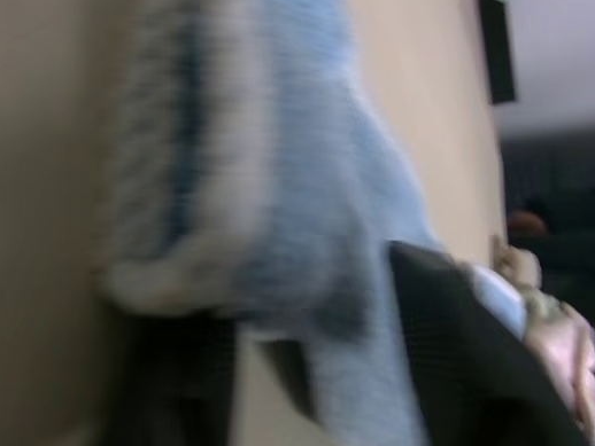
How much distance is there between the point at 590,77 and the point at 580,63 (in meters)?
0.04

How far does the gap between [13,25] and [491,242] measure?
595mm

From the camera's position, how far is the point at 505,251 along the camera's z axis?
0.58 metres

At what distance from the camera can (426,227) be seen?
177 mm

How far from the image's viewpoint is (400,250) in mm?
87

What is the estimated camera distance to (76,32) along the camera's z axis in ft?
0.23

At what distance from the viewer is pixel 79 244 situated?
6.7 cm

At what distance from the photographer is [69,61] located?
69 millimetres

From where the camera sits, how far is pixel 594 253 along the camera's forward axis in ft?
2.87

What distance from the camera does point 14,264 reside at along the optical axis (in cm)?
6.4

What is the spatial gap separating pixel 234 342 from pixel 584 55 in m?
1.00

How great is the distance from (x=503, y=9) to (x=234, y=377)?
0.81 m

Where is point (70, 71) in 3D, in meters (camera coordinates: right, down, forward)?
(-0.036, -0.024, 0.069)

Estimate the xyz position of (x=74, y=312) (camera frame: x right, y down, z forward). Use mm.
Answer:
(-34, 14, 68)
